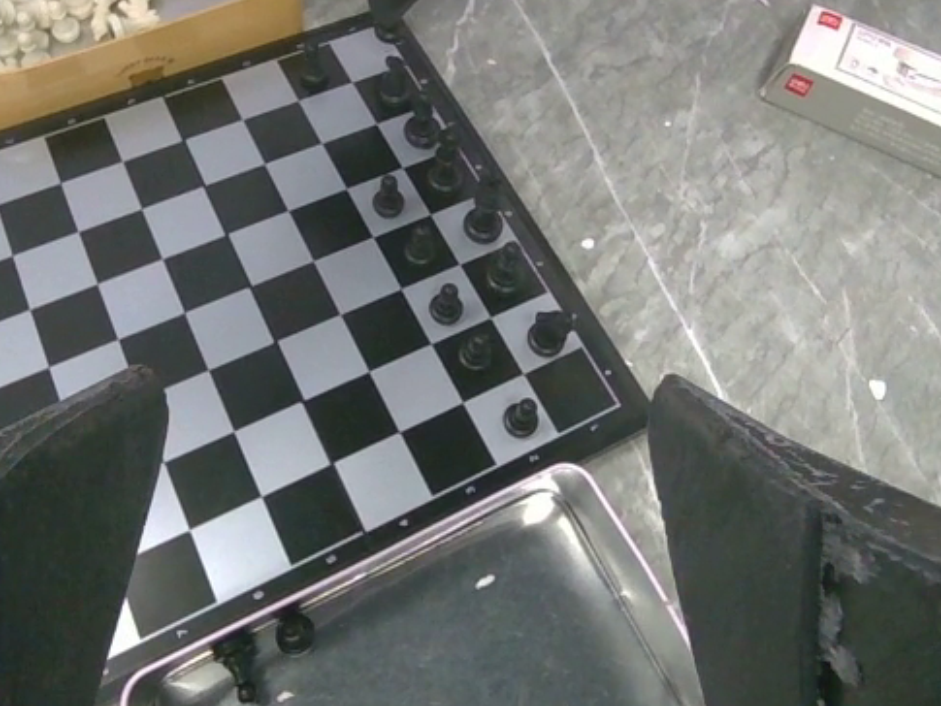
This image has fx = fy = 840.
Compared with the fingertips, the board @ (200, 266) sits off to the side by 0.109 metres to the left.
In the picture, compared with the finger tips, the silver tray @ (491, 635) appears lower.
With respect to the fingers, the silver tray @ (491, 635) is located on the right.
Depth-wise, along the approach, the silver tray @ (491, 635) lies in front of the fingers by 0.027 metres.
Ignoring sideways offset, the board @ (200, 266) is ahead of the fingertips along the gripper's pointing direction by 0.179 metres.
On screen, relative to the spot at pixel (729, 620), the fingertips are higher.
